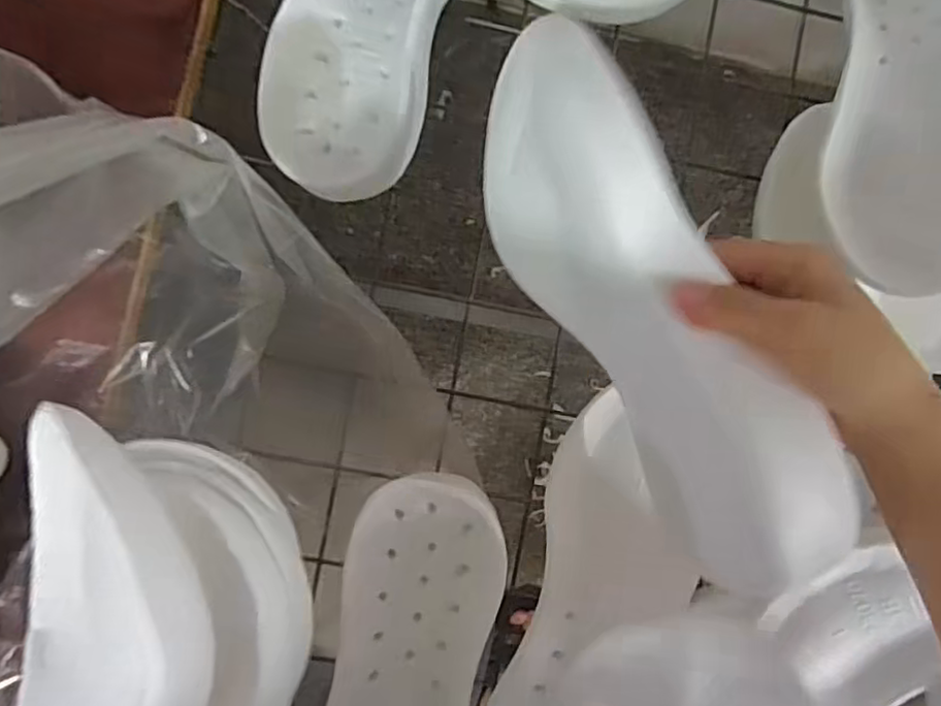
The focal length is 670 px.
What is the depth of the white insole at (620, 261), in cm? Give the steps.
Edges: (503, 63), (806, 583)
Actual size ≈ 28.9 cm
Apparent size = √((806 − 503)² + (583 − 63)²) = 602 px
Distance = focal length × actual size / apparent size = 670 × 28.9 / 602 = 32.2 cm
